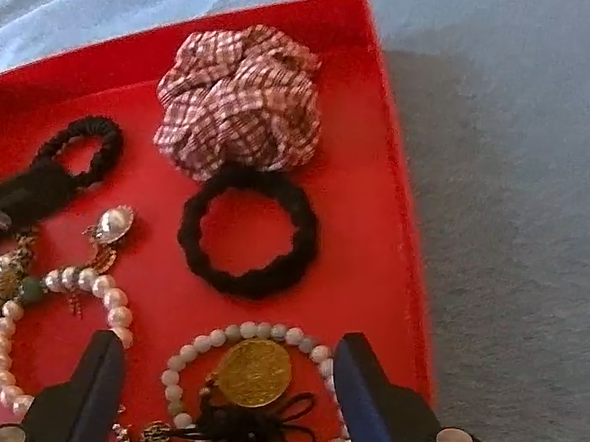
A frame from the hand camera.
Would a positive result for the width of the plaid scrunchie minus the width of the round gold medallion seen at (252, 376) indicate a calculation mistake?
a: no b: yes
a
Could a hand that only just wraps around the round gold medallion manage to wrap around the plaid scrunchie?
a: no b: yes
a
